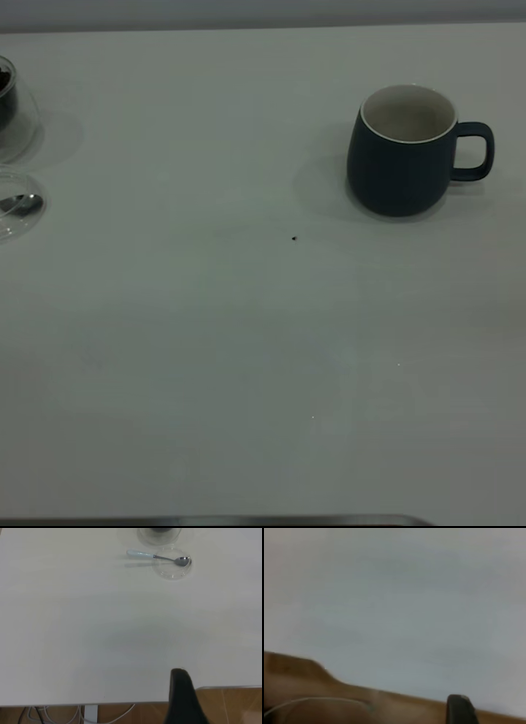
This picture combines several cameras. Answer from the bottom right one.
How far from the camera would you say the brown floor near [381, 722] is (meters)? Roughly 0.43 meters.
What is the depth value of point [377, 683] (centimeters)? That's 44 centimeters.
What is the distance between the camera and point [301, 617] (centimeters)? Depth: 46 centimeters.
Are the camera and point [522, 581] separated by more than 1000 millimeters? no
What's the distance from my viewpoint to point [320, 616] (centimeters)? Roughly 46 centimeters.
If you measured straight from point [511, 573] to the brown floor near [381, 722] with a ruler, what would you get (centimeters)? About 28 centimeters, straight-line.
